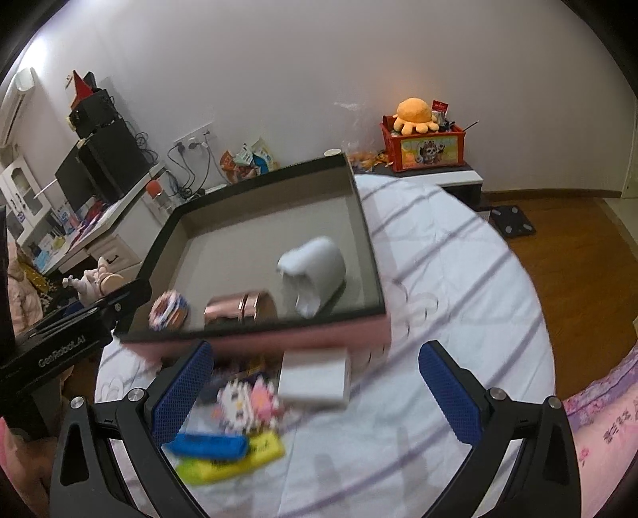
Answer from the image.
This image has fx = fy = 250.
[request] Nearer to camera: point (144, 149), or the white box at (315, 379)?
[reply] white box at (315, 379)
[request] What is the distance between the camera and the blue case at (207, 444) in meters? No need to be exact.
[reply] 0.14
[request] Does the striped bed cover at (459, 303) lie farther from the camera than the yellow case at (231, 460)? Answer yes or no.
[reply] Yes.
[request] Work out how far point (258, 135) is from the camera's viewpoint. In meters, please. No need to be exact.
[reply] 1.01
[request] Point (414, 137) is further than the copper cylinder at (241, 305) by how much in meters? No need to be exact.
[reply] 0.60
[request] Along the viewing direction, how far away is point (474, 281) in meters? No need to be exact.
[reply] 0.19
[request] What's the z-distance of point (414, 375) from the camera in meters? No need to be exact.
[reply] 0.16
